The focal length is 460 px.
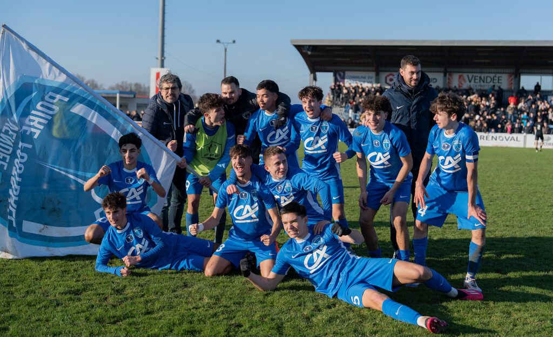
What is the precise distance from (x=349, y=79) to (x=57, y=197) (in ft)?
126

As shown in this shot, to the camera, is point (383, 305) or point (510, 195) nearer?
point (383, 305)

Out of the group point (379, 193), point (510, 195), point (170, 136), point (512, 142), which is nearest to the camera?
point (379, 193)

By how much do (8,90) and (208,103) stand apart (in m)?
2.29

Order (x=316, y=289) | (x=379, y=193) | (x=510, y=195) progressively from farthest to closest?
(x=510, y=195), (x=379, y=193), (x=316, y=289)

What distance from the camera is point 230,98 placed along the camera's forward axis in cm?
587

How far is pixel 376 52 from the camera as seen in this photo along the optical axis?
37.9 metres

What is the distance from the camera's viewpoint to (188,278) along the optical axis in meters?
4.91

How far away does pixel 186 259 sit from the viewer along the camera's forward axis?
17.1ft

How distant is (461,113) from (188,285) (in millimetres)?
3303

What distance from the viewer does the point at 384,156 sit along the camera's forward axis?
5.14 meters

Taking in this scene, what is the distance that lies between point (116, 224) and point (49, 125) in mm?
1715

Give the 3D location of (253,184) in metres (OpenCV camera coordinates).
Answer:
(-0.26, 0.17, 5.04)

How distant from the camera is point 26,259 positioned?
17.8 ft

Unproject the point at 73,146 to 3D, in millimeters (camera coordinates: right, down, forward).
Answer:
(-2548, -271, 5727)

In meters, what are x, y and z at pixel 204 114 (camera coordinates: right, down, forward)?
(-0.91, -0.69, 5.82)

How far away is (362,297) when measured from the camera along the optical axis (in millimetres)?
3982

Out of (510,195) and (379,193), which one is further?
(510,195)

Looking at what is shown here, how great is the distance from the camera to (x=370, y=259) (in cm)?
418

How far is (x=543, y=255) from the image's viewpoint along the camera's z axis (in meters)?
5.93

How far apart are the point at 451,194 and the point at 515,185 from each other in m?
8.76

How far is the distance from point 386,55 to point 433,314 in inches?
1468
